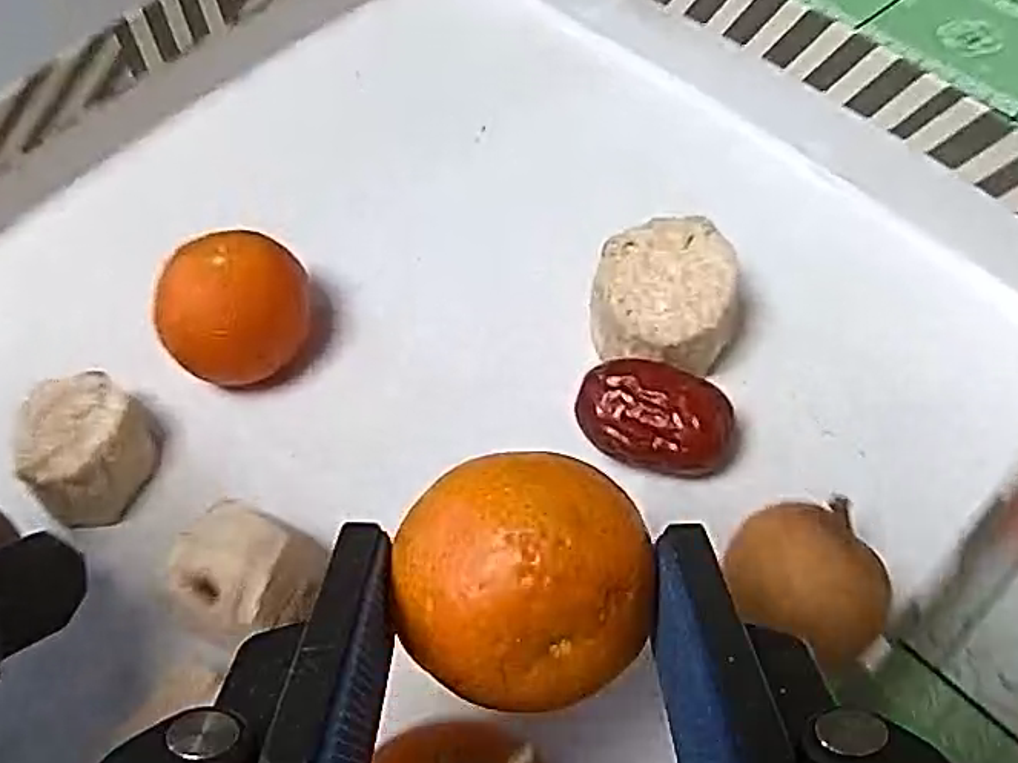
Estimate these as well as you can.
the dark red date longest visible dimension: 1.1 inches.
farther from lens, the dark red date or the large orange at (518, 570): The dark red date.
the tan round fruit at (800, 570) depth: 5.2 inches.
